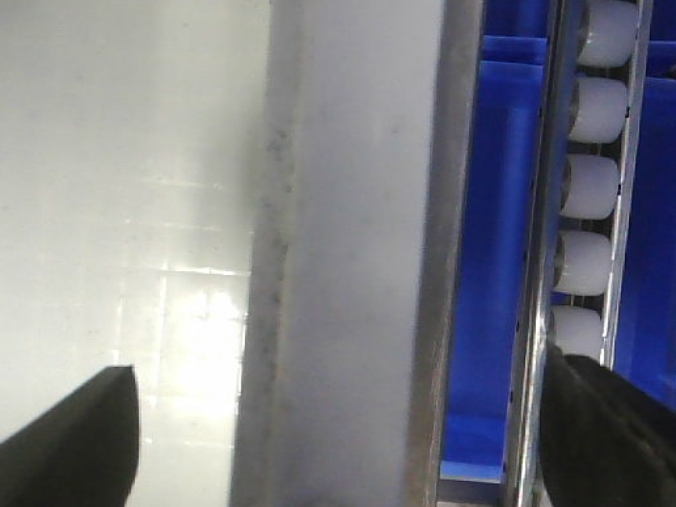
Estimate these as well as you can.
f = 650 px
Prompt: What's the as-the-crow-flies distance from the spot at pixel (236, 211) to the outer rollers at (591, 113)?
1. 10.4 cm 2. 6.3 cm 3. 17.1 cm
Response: 3. 17.1 cm

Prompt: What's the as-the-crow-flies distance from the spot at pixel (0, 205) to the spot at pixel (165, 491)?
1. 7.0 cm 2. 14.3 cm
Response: 2. 14.3 cm

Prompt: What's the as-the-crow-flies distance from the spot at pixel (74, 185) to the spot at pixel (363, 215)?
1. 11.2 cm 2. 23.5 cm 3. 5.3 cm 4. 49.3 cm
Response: 2. 23.5 cm

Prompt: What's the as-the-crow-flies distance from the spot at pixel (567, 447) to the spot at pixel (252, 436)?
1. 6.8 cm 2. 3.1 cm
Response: 1. 6.8 cm

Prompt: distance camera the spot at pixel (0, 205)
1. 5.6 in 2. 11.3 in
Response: 2. 11.3 in

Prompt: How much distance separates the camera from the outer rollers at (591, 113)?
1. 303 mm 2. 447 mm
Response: 1. 303 mm

